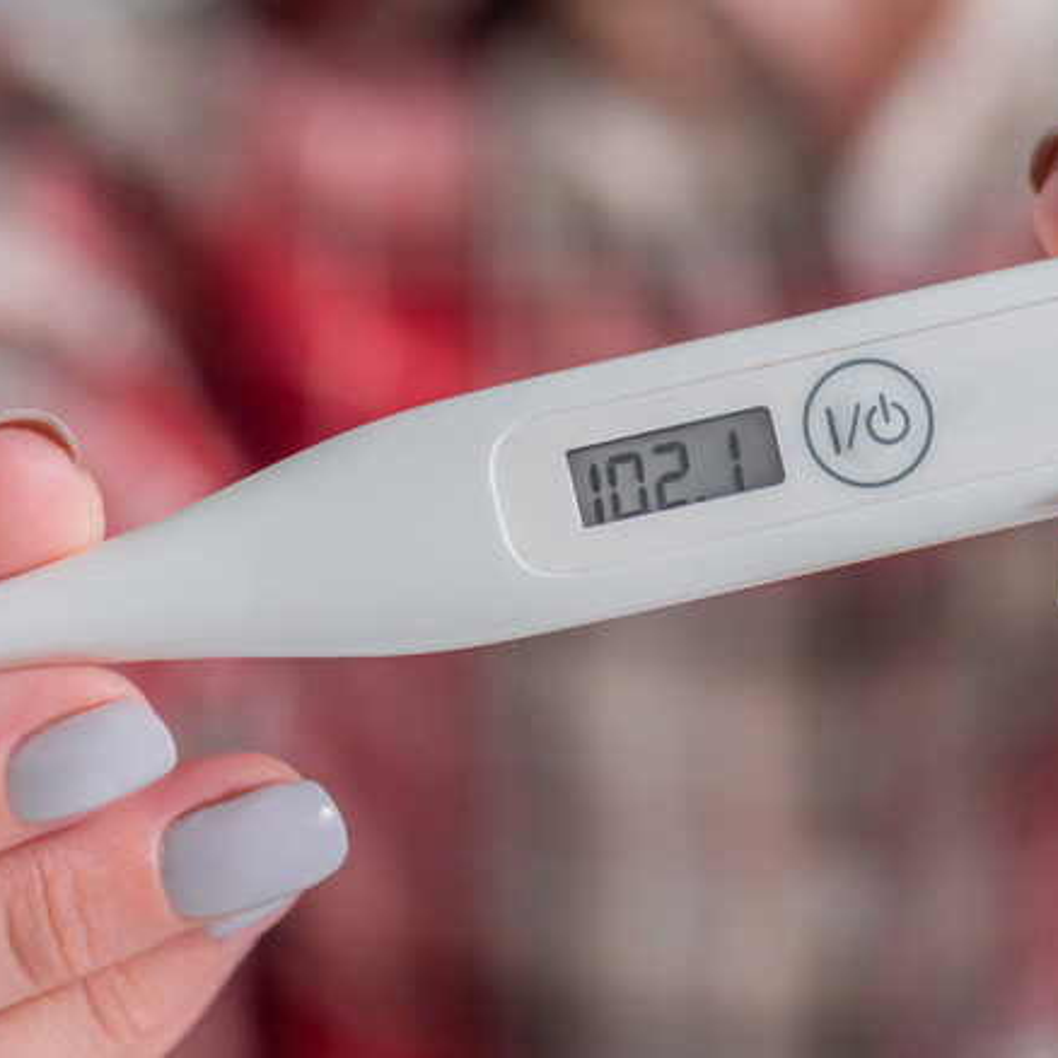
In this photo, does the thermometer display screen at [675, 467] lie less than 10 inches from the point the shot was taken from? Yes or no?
Yes
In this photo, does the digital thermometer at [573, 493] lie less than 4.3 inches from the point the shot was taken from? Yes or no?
No
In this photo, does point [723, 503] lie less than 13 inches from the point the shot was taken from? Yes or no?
Yes
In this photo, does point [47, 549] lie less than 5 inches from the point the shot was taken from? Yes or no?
No
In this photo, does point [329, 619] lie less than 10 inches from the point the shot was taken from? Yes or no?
Yes
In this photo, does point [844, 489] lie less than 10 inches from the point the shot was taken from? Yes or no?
Yes
